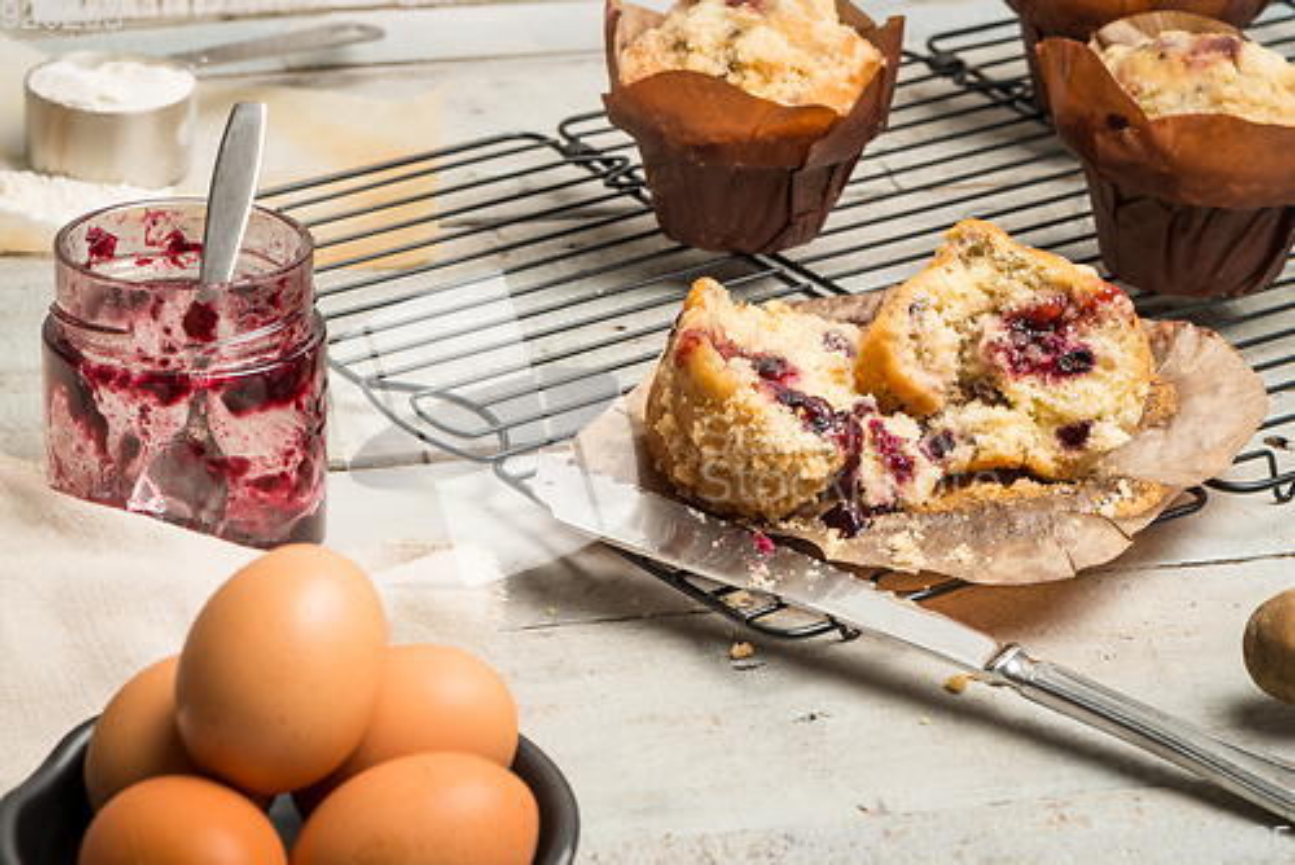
What is the Euclidean distance between the point at (x=993, y=384) and the muffin with red berry filling at (x=775, y=415)? No need to be exact. Answer in a sentence. The distance of the point at (x=993, y=384) from the muffin with red berry filling at (x=775, y=415) is about 8 centimeters.
What distance is the muffin with red berry filling at (x=775, y=415) from the camera at? No need to be exact. Answer in a sentence. The estimated depth of the muffin with red berry filling at (x=775, y=415) from the camera is 57 centimeters.
How much distance separates the camera from the point at (x=752, y=172)? No need to be exact. Answer in a sentence. The point at (x=752, y=172) has a depth from the camera of 72 centimeters.
does the camera sit more than 100 centimeters from the muffin in brown paper liner at (x=1013, y=503)
Reply YES or NO. NO.
Need depth of the glass jam jar at (x=187, y=374) from the camera. No need to be exact. Answer in a sentence. The z-distance from the camera to the glass jam jar at (x=187, y=374) is 53 centimeters.
From the camera, how far is the brown egg at (x=283, y=669)? No need to be exact. Answer in a sentence. Seen from the camera, the brown egg at (x=283, y=669) lies at a depth of 43 centimeters.
What distance is the muffin at (x=900, y=387) from the camera at? No need to be exact. Answer in a sentence. Along the camera's viewing axis, the muffin at (x=900, y=387) is 60 centimeters out.
Next, the distance between the glass jam jar at (x=187, y=374) and the brown egg at (x=283, y=669). No need to be exact. Answer in a sentence. The segment joining the glass jam jar at (x=187, y=374) and the brown egg at (x=283, y=669) has a length of 13 centimeters.
